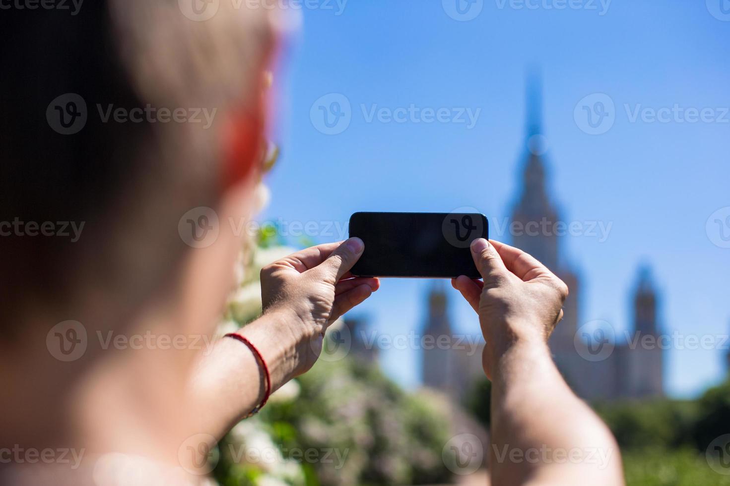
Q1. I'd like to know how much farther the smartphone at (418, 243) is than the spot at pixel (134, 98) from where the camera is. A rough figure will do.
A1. 15 inches

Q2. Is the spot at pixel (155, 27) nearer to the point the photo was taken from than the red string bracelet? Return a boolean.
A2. True

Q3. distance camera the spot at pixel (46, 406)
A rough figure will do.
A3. 20 inches

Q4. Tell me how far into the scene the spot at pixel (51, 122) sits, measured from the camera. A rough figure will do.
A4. 20 inches

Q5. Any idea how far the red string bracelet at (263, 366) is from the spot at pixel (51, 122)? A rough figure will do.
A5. 14 inches

